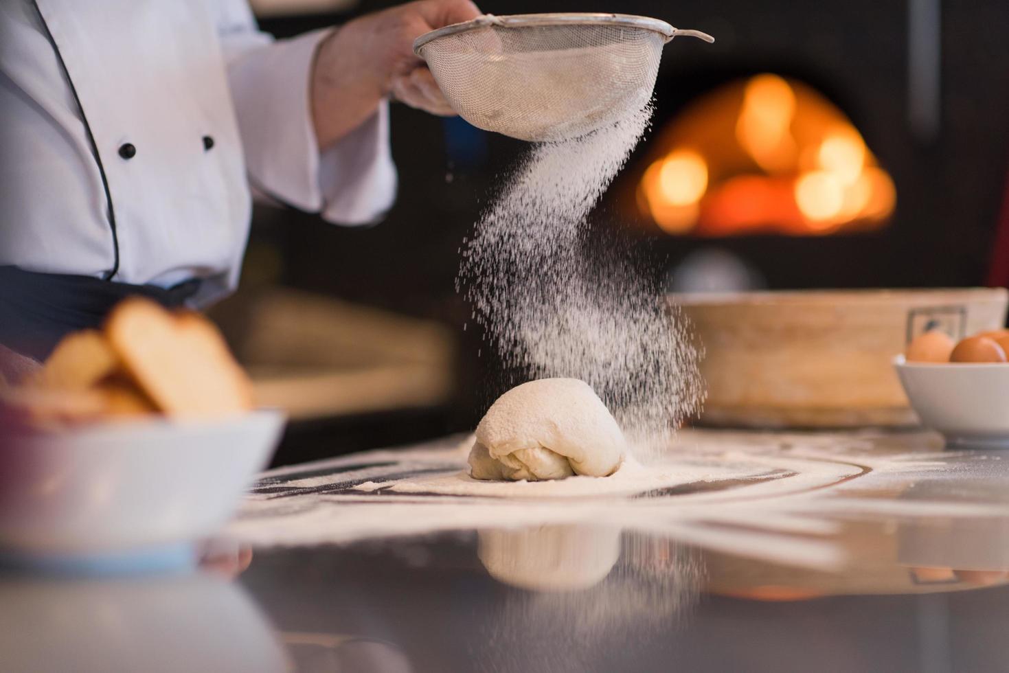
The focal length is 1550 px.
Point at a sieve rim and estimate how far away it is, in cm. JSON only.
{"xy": [547, 23], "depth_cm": 113.8}
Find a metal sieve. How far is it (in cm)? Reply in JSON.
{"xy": [547, 71], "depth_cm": 116.6}
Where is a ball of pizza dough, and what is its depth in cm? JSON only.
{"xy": [548, 433], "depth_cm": 111.7}
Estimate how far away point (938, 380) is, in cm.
126.5
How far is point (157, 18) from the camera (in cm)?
139.3
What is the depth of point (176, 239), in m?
1.36
